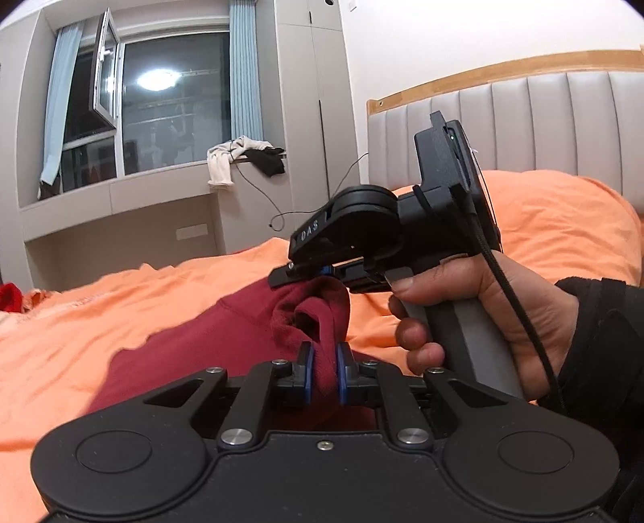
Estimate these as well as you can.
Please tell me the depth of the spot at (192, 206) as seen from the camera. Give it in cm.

199.7

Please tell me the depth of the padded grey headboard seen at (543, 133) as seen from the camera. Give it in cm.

67.3

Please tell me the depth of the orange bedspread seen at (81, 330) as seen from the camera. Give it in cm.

37.8

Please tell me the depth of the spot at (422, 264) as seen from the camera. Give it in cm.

17.3

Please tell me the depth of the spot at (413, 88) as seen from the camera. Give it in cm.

114.2

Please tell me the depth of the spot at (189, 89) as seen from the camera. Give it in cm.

195.2

